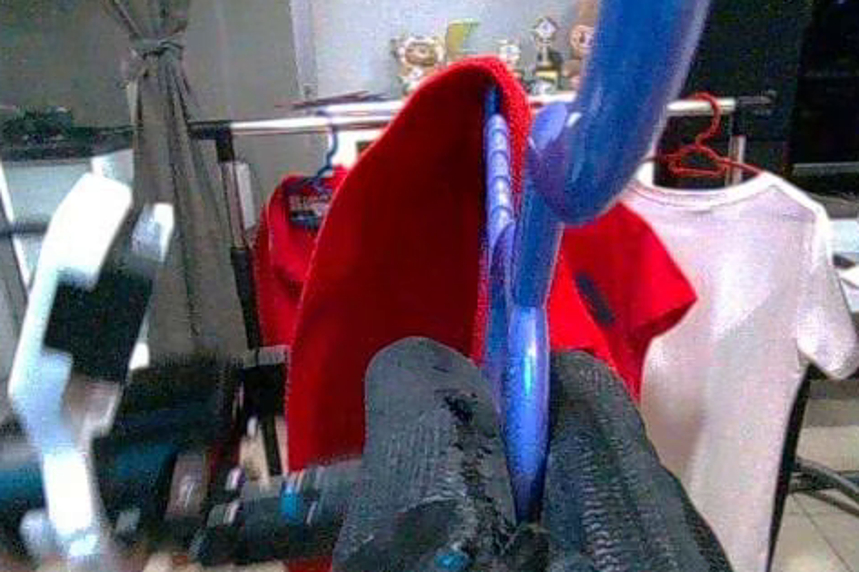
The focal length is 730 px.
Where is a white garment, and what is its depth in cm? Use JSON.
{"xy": [749, 242], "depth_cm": 97.4}
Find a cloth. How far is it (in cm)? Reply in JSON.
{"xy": [398, 273], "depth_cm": 22.4}
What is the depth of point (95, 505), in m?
0.195
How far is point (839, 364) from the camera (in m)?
0.925
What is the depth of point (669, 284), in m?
0.905
